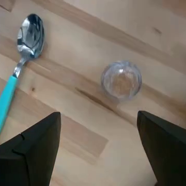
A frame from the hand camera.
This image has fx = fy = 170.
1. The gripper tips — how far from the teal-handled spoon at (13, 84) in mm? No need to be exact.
161
